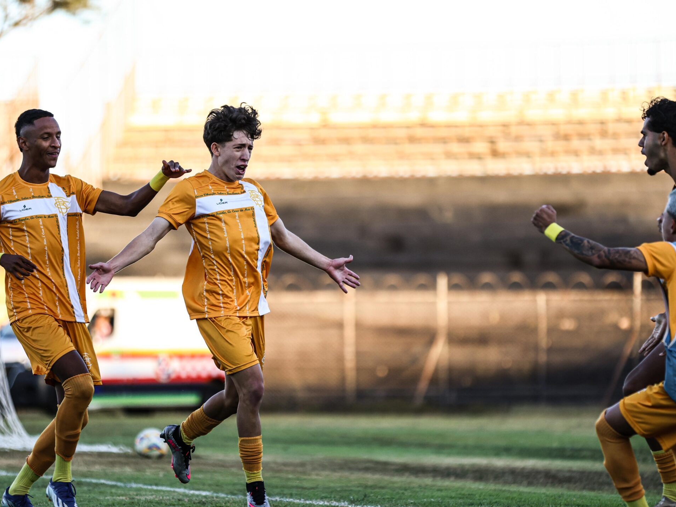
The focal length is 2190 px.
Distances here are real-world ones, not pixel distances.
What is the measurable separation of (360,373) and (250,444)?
29.6 meters

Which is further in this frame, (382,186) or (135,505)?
(382,186)

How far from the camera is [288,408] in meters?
40.3

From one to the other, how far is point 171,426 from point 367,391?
27.7 metres

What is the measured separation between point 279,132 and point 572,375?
43.8 feet

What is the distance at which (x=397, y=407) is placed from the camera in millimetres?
38943

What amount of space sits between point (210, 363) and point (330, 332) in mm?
7398

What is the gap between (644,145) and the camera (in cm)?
1148

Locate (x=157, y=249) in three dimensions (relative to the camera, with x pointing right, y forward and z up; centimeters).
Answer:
(-366, 4429, 9)

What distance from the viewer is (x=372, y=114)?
171ft

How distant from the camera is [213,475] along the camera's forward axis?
55.8 feet

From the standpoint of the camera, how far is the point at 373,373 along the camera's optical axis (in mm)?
41315

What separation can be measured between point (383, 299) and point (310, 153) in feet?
28.3

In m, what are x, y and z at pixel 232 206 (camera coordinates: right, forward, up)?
(-0.60, 12.33, 0.26)

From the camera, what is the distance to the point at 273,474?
17.3m

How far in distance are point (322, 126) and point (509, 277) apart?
9.95 metres

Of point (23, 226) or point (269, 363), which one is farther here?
point (269, 363)

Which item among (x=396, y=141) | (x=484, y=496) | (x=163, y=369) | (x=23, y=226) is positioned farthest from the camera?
(x=396, y=141)

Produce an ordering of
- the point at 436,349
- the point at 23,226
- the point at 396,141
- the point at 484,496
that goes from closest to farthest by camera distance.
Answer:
1. the point at 23,226
2. the point at 484,496
3. the point at 436,349
4. the point at 396,141

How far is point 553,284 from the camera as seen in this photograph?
42.2 metres

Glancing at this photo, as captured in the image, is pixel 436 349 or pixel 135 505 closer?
pixel 135 505

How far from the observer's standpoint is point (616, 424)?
31.9ft

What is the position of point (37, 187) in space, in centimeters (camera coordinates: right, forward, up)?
(-168, 1223, 37)
